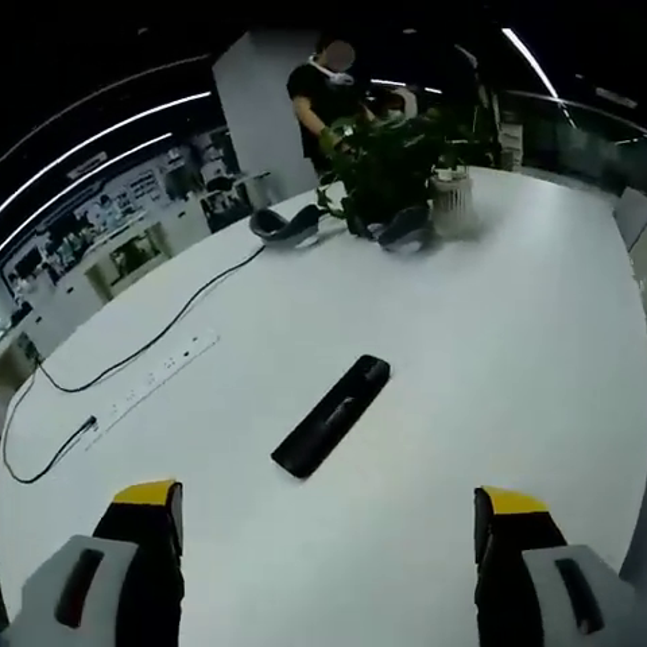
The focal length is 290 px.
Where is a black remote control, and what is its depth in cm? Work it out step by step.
Location: (333, 414)
Edge pixels: (319, 401), (350, 429)
Size in the image = √((350 − 319)² + (429 − 401)²) = 42 px
True size ≈ 4.2 cm
Depth = focal length × true size ÷ size in the image = 290 × 4.2 ÷ 42 = 29.0 cm
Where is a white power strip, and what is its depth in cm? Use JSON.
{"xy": [155, 384], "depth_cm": 36.5}
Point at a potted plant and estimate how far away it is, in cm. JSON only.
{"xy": [398, 155], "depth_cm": 45.1}
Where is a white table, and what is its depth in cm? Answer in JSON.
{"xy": [506, 337], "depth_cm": 30.4}
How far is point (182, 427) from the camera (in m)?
0.299
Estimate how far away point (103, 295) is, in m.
1.813
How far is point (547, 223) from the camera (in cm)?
53.8
